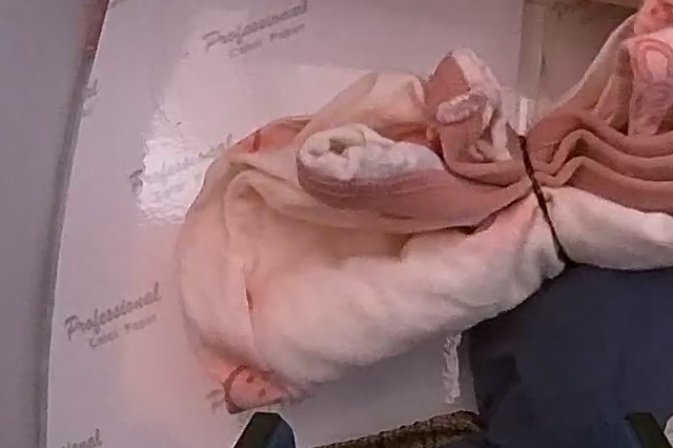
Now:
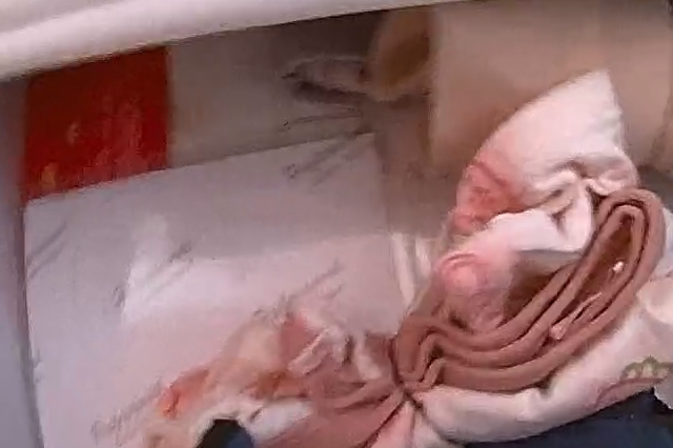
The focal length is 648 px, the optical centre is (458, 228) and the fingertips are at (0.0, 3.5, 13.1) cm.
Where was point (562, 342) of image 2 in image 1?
out of view
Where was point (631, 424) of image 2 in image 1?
out of view
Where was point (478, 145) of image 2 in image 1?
out of view
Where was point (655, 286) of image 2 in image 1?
out of view
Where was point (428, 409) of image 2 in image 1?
[553, 206]
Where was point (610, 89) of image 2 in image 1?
out of view
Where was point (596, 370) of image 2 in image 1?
out of view
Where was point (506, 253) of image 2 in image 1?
out of view
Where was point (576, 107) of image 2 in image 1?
out of view
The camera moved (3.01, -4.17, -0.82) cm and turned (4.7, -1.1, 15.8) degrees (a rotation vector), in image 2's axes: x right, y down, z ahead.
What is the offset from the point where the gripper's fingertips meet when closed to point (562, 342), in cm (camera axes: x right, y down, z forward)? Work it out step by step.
Match in image 1: out of view, so can't triangulate
Estimated depth ~ 14.3 cm
Right of the camera = (x - centre x) * depth / focal length = (562 - 458) * 14.3 / 648 = 2.3 cm
Down from the camera = (y - centre y) * depth / focal length = (342 - 228) * 14.3 / 648 = 2.5 cm
Offset = (right, down, depth) - fingertips = (2.3, 2.5, 14.3) - (0.0, 3.5, 13.1) = (2.3, -1.0, 1.2) cm
Between the fingers? maybe
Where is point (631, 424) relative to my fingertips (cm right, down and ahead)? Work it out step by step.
Match in image 1: out of view, so can't triangulate
Estimated depth ~ 15.7 cm
Right of the camera ~ 4.5 cm
Down from the camera ~ 5.0 cm
Offset = (right, down, depth) - fingertips = (4.5, 5.0, 15.7) - (0.0, 3.5, 13.1) = (4.5, 1.5, 2.6) cm
Between the fingers? no
